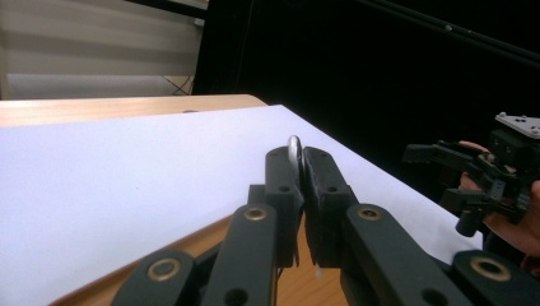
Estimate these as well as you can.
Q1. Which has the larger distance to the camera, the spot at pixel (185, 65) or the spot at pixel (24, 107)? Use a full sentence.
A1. Between the spot at pixel (185, 65) and the spot at pixel (24, 107), the greater distance from the camera belongs to the spot at pixel (185, 65).

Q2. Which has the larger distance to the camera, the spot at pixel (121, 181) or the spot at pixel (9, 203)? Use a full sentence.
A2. Between the spot at pixel (121, 181) and the spot at pixel (9, 203), the greater distance from the camera belongs to the spot at pixel (121, 181).

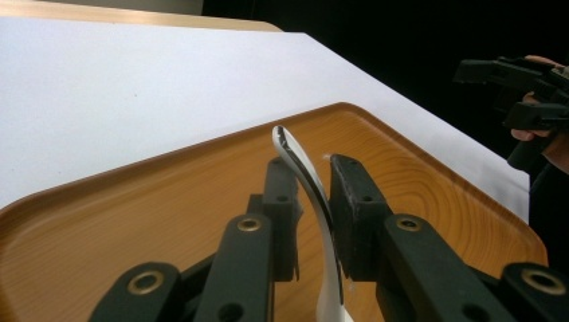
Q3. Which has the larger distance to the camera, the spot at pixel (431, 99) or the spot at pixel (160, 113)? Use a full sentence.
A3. Between the spot at pixel (431, 99) and the spot at pixel (160, 113), the greater distance from the camera belongs to the spot at pixel (431, 99).

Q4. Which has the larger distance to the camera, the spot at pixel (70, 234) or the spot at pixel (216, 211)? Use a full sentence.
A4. Between the spot at pixel (70, 234) and the spot at pixel (216, 211), the greater distance from the camera belongs to the spot at pixel (216, 211).

